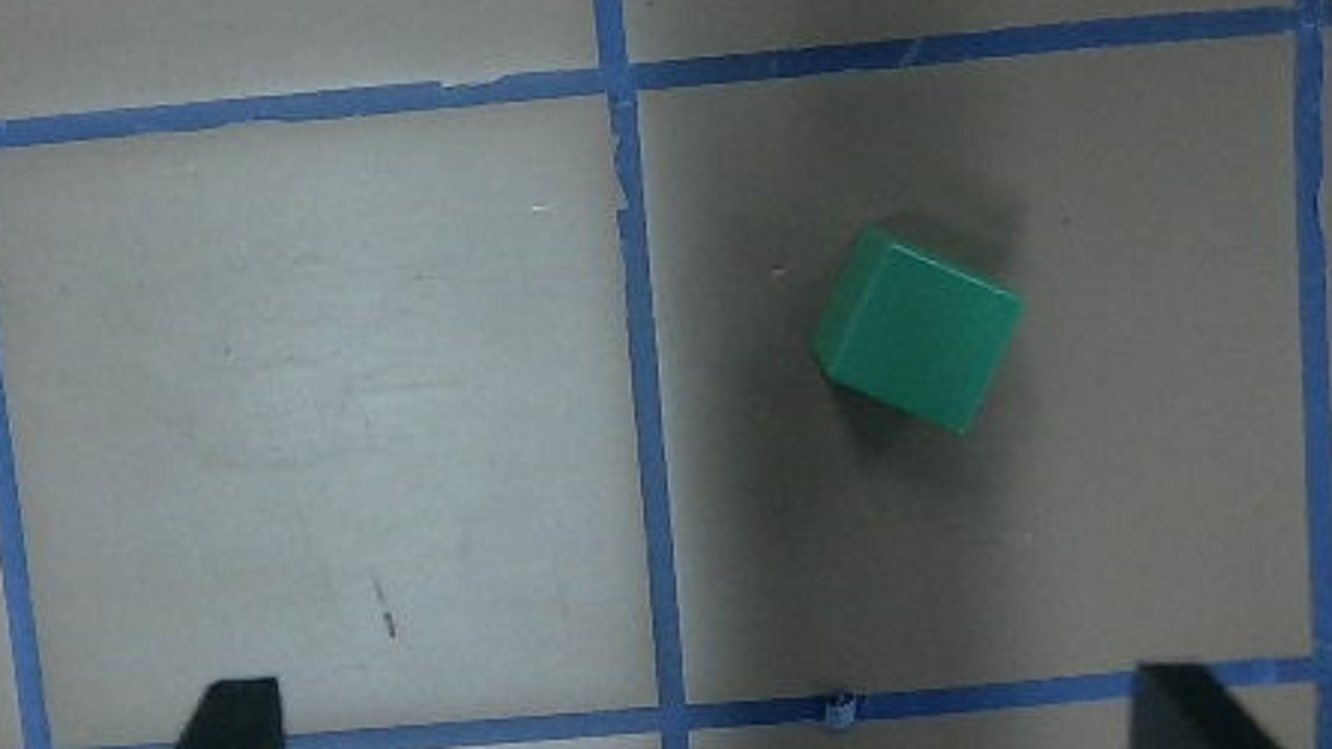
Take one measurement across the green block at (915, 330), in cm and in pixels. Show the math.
Physical span ≈ 5.0 cm
Opposite edges: (883, 403), (946, 260)
Span in pixels = √((946 - 883)² + (403 - 260)²) = 156 px
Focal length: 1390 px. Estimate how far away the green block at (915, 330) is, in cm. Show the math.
Distance = focal length · physical span / span in pixels = 1390 · 5.0 / 156 = 44.6 cm
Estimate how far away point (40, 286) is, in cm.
50.5
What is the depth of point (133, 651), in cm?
52.0
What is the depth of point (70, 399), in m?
0.510
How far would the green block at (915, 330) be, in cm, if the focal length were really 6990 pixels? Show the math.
Distance = focal length · physical span / span in pixels = 6990 · 5.0 / 156 = 224.0 cm
